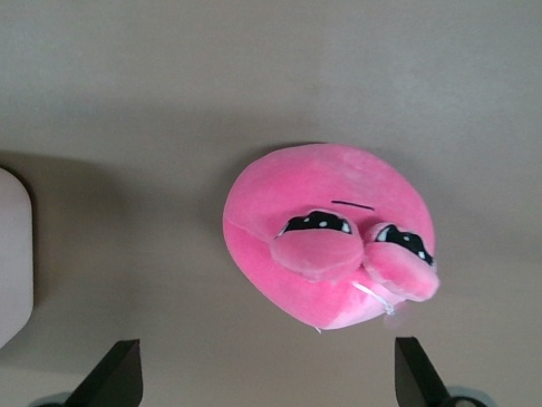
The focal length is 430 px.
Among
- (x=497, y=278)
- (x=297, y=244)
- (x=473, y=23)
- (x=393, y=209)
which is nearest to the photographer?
(x=297, y=244)

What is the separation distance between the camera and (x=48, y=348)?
0.529 m

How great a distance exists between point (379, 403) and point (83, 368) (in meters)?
0.352

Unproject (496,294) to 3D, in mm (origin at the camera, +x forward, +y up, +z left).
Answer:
(453, -99, -244)

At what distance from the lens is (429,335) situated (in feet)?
1.550

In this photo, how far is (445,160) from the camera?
0.426 m

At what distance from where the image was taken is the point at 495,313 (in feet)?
1.503

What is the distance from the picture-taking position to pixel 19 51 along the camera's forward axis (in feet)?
1.476

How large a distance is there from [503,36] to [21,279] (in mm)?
541

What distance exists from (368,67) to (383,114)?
48mm

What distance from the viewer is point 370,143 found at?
431mm

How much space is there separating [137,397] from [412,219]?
0.835 feet

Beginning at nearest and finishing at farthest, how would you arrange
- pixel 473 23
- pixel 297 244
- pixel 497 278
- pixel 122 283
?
pixel 297 244
pixel 473 23
pixel 497 278
pixel 122 283

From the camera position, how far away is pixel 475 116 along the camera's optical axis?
0.413 meters

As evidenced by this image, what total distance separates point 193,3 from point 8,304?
0.347 meters

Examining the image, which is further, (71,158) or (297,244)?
(71,158)

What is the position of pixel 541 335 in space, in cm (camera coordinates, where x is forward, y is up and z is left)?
(45.8, -14.5, -29.7)

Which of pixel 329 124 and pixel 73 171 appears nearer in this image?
pixel 329 124

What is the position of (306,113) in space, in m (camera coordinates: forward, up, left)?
(0.432, 0.091, -0.036)

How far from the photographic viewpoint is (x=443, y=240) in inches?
17.56

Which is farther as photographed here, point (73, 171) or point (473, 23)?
point (73, 171)

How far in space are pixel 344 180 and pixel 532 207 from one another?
23.2 cm

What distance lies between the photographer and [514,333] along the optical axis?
46.1cm
